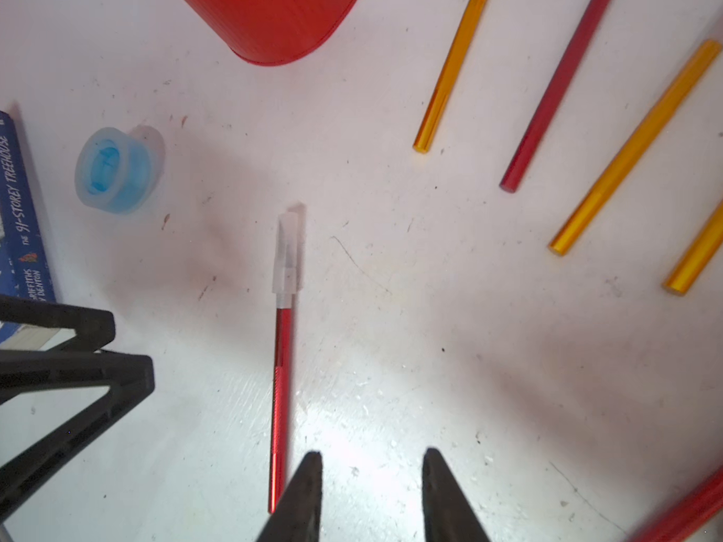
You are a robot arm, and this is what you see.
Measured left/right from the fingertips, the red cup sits 5 centimeters left.
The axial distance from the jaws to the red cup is 15 centimeters.
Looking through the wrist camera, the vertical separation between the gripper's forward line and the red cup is 12 centimeters up.
